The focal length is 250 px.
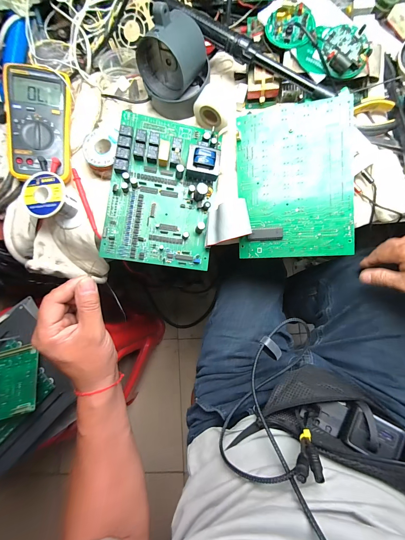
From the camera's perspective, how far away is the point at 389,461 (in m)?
0.271

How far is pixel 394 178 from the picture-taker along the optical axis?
0.371 meters

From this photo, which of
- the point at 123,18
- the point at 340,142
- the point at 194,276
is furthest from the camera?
the point at 194,276

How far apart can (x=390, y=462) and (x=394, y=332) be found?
0.665 ft

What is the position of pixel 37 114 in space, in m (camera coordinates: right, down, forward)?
(-0.252, -0.238, 0.376)

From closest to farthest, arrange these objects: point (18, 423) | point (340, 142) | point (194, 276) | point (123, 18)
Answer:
point (340, 142) < point (123, 18) < point (18, 423) < point (194, 276)

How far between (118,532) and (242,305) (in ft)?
1.152

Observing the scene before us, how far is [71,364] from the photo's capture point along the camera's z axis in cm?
26.1

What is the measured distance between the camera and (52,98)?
1.270 feet

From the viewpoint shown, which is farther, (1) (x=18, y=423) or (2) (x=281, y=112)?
(1) (x=18, y=423)

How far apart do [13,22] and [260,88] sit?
1.408 feet

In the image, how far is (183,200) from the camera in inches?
15.03

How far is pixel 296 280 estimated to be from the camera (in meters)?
0.585

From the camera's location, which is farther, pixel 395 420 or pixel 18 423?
pixel 18 423

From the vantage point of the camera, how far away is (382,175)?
365 mm

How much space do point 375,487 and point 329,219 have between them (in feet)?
1.042

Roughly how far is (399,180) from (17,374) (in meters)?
0.733

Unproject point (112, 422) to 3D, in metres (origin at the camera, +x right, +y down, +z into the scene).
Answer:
(-0.109, 0.185, 0.297)

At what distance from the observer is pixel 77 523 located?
0.274 meters

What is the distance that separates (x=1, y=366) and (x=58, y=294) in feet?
1.175

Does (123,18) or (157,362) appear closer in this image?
(123,18)

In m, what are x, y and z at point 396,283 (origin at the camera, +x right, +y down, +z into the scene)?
(0.271, 0.019, 0.341)

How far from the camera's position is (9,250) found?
421 millimetres
